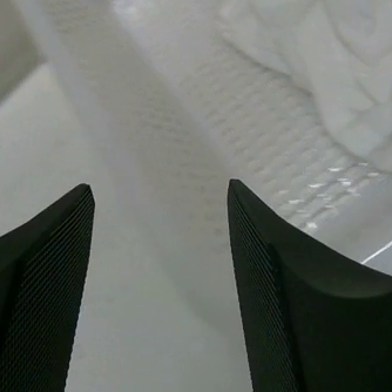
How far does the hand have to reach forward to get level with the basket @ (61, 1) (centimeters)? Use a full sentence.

In the gripper's forward direction, the gap from the tips to the basket @ (61, 1) measures 22.5 cm.

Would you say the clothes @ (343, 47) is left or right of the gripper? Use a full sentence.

Relative to the gripper, the clothes @ (343, 47) is on the right.

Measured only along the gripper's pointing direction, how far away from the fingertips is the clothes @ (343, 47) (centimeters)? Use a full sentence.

The approach depth from the fingertips to the clothes @ (343, 47) is about 17.4 cm.

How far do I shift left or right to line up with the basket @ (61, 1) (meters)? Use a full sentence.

The left-right offset of the basket @ (61, 1) with respect to the end effector is 0.081 m left.

